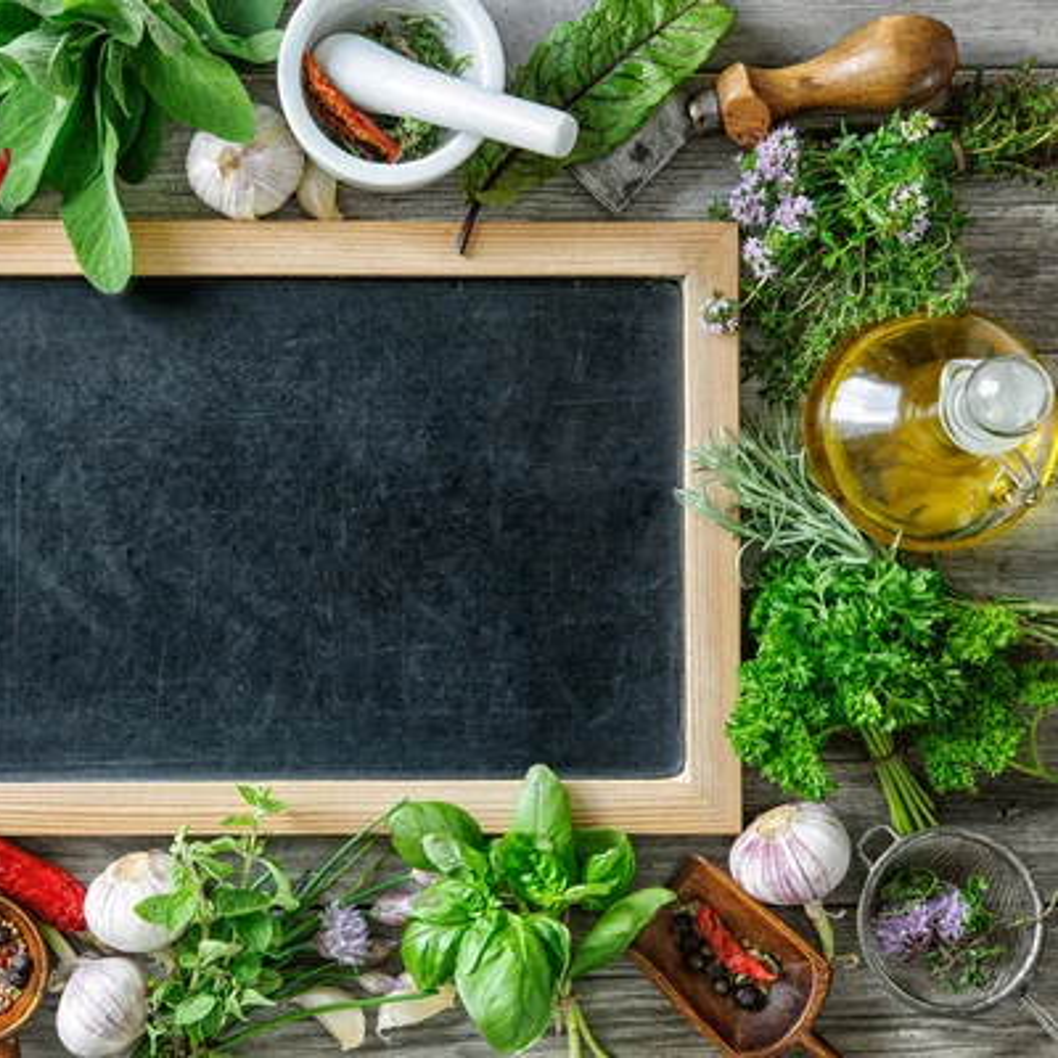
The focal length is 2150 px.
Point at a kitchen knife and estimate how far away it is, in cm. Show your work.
Pixel: (781, 96)
Endpoints: (575, 175), (950, 38)
Size in the image = √((950 − 575)² + (175 − 38)²) = 399 px
Real size ≈ 17.2 cm
Depth = focal length × real size / size in the image = 2150 × 17.2 / 399 = 92.7 cm
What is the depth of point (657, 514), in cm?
94.3
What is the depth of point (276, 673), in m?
0.943
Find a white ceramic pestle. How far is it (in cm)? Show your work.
Pixel: (440, 96)
Endpoints: (316, 54), (575, 141)
Size in the image = √((575 − 316)² + (141 − 54)²) = 273 px
Real size ≈ 11.2 cm
Depth = focal length × real size / size in the image = 2150 × 11.2 / 273 = 88.2 cm
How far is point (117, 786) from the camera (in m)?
0.940
